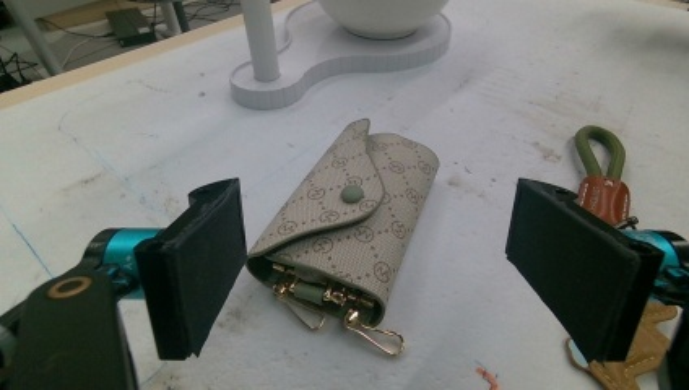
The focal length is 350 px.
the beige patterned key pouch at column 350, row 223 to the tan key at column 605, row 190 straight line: 147 millimetres.
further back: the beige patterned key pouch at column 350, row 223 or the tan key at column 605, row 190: The tan key.
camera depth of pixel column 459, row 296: 161 millimetres.
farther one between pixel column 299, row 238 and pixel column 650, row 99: Pixel column 650, row 99.
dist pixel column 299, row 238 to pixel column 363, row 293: 35 millimetres.
